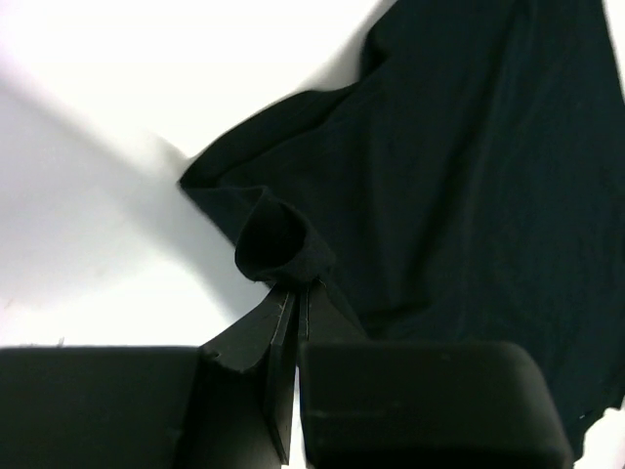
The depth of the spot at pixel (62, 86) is 17 centimeters.
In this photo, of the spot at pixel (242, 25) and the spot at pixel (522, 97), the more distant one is the spot at pixel (522, 97).
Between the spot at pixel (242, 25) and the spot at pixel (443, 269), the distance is 22 centimeters.
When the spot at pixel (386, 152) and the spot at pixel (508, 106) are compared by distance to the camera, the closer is the spot at pixel (386, 152).
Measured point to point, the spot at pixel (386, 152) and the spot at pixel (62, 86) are 19 centimeters apart.
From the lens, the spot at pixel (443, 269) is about 31 centimeters away.
